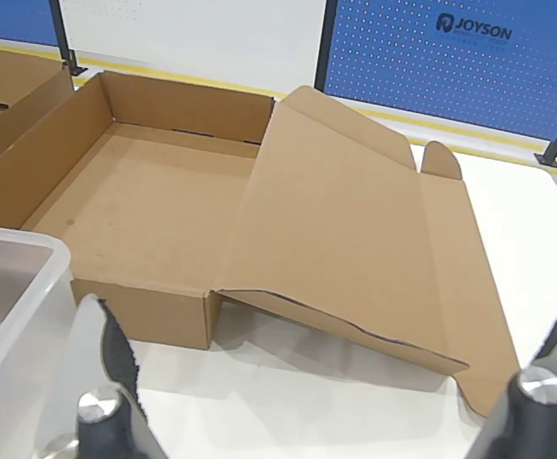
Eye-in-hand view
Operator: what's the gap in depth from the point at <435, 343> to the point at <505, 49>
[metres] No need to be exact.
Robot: 1.80 metres
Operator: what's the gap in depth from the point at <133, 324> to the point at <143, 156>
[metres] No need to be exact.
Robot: 0.20 metres
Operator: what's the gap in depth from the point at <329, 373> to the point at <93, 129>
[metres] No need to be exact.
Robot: 0.21 metres
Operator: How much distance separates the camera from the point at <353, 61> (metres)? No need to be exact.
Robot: 2.34 metres
